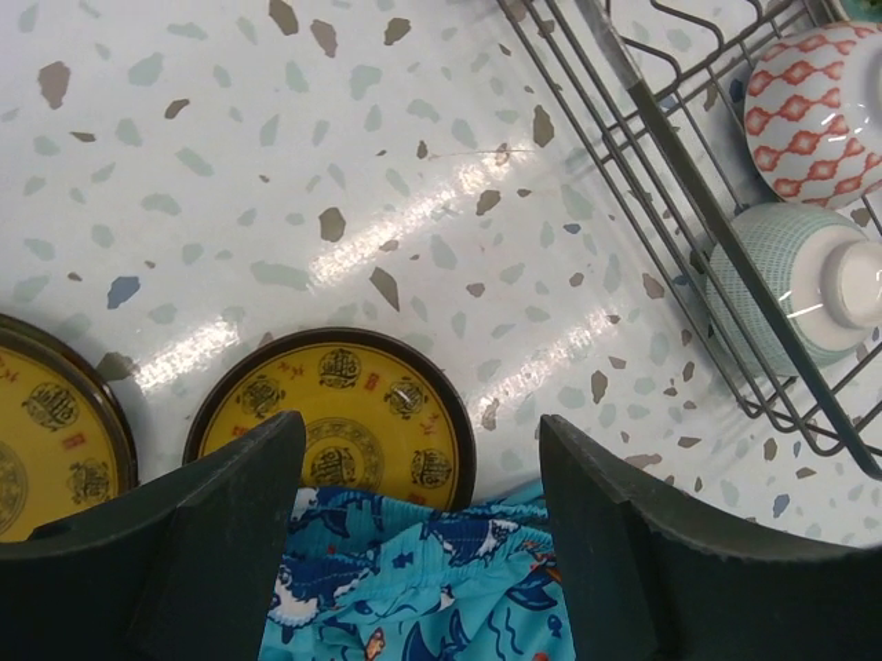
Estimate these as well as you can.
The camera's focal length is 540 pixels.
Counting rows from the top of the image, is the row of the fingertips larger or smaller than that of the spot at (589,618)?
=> smaller
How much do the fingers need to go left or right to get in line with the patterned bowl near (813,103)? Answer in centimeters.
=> 21.8 centimeters to the right
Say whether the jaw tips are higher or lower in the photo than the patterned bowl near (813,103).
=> lower
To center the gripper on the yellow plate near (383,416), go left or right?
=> left
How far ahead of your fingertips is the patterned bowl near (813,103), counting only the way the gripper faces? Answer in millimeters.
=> approx. 220 millimeters
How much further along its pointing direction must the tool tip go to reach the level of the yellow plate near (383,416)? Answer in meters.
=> approx. 0.086 meters
